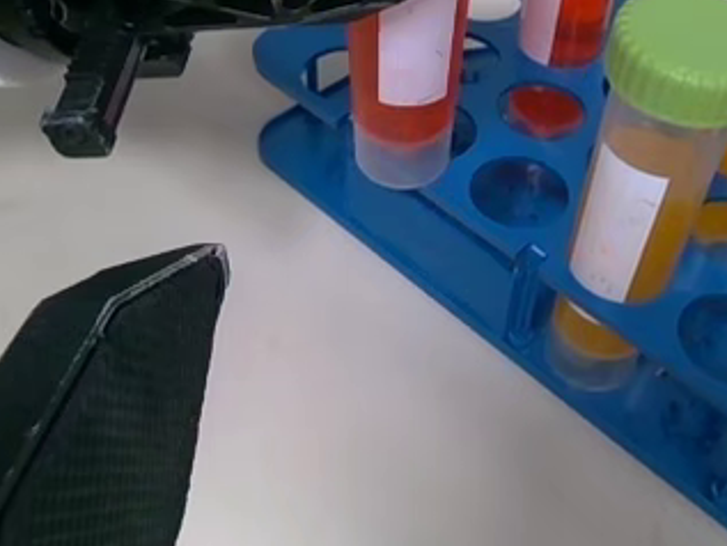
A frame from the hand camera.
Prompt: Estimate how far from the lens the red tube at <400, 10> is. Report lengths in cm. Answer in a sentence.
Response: In this image, the depth of the red tube at <400, 10> is roughly 20.5 cm.

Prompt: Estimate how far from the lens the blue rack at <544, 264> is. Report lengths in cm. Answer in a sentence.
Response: In this image, the depth of the blue rack at <544, 264> is roughly 23.0 cm.

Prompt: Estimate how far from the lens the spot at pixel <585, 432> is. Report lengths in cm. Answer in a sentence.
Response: In this image, the depth of the spot at pixel <585, 432> is roughly 25.4 cm.

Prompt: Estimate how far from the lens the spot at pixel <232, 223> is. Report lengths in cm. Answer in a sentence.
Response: In this image, the depth of the spot at pixel <232, 223> is roughly 30.1 cm.

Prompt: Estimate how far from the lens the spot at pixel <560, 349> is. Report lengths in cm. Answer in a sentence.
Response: In this image, the depth of the spot at pixel <560, 349> is roughly 24.8 cm.

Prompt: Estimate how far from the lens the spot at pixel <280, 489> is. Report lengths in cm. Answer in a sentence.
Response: In this image, the depth of the spot at pixel <280, 489> is roughly 24.4 cm.

